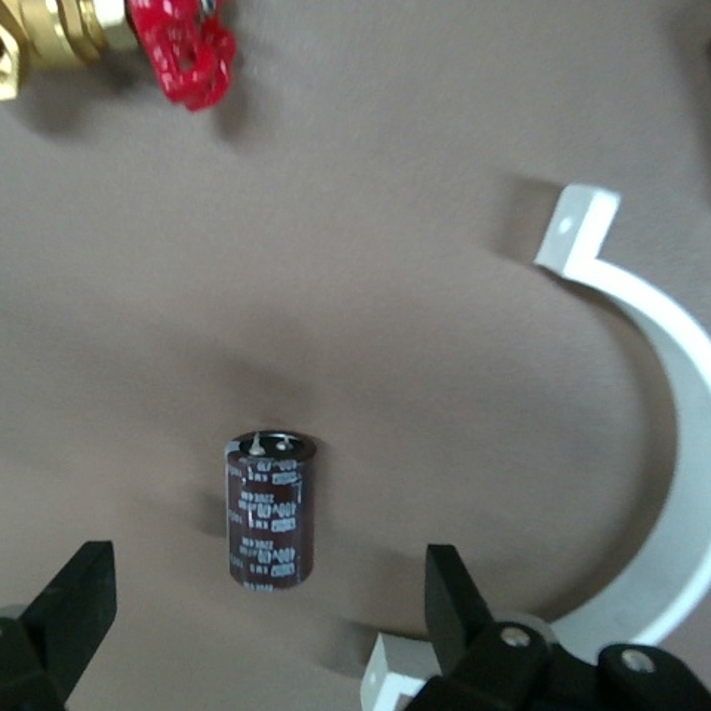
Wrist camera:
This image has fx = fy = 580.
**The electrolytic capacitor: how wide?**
roughly 2.9cm

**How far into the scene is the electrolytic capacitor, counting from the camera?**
roughly 18.4cm

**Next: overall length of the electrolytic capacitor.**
roughly 5.2cm

